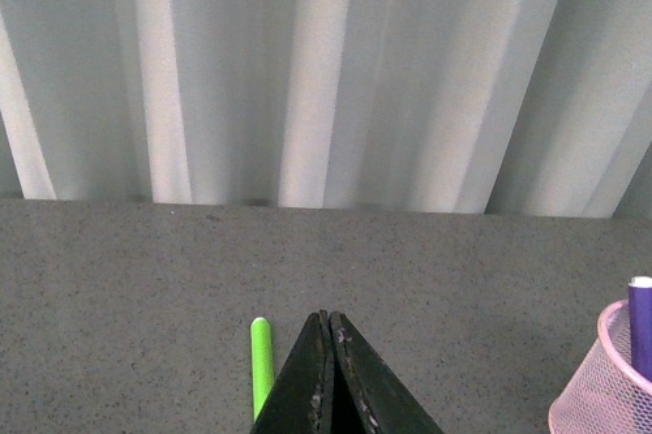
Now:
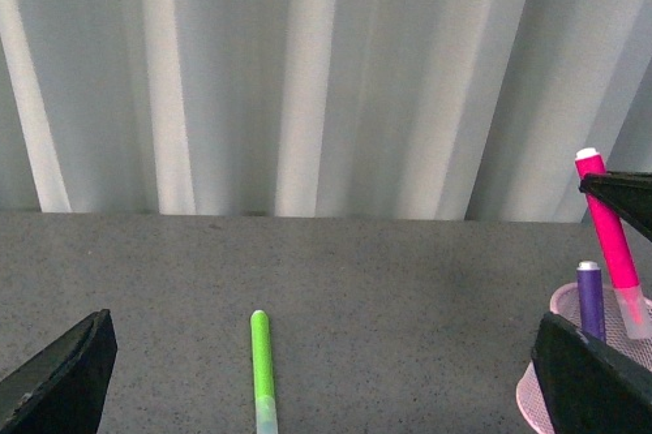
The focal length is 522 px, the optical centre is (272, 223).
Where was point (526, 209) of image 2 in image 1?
[553, 202]
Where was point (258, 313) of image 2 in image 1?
[260, 320]
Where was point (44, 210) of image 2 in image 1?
[27, 196]
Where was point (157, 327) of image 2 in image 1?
[145, 335]
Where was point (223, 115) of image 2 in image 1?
[223, 95]
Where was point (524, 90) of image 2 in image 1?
[559, 72]
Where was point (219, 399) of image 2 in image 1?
[214, 423]
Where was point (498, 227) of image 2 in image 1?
[523, 222]
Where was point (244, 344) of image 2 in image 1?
[243, 357]
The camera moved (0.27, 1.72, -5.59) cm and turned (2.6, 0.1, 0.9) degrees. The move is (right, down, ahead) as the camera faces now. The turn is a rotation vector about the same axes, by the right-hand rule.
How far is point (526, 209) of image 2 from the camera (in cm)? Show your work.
In image 1: (553, 202)
Lens distortion: small
Without the rotation = (553, 202) rotated by (-2.6, -0.1, -0.9) degrees = (551, 221)
Parallax in x = 551 - 526 = 25 px
Pixels from centre = 551 - 272 = 279 px
Depth = (focal length × move right - pixels from centre × move ahead) / parallax = (522 × 0.27 - 279 × (-5.59)) / 25 = (140.94 - (-1559.61)) / 25 = 1700.55 / 25 = 68.0 cm
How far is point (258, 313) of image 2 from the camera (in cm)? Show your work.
In image 1: (260, 320)
Lens distortion: small
Without the rotation = (260, 320) rotated by (-2.6, -0.1, -0.9) degrees = (261, 345)
Parallax in y = 345 - 313 = 32 px
Pixels from centre = 345 - 223 = 122 px
Depth = (focal length × move down - pixels from centre × move ahead) / parallax = (522 × 1.72 - 122 × (-5.59)) / 32 = (897.84 - (-681.98)) / 32 = 1579.82 / 32 = 49.4 cm
